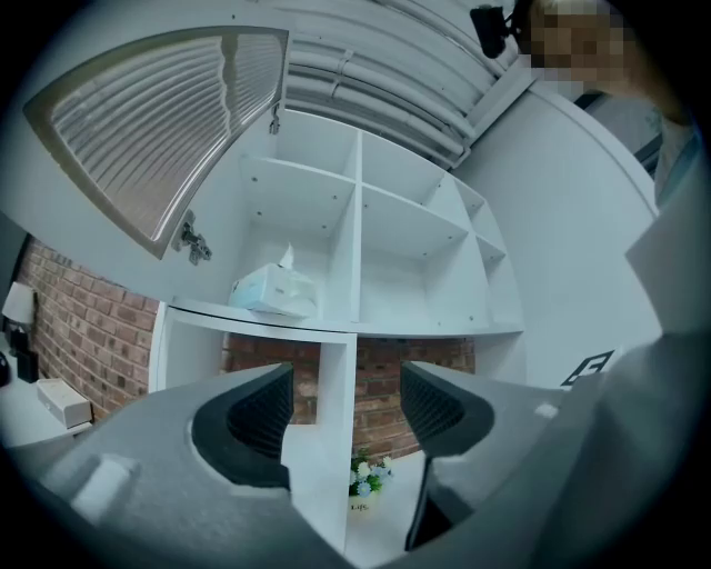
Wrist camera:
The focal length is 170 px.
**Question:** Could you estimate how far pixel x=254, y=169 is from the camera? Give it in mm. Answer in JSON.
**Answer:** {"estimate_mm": 303}

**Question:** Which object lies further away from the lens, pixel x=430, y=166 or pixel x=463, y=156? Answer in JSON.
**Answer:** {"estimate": "pixel x=463, y=156"}

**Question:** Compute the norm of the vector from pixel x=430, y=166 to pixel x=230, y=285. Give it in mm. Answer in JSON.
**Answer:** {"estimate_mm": 816}

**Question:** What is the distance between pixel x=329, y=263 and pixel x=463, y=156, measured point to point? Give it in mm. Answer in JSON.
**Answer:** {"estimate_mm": 1395}

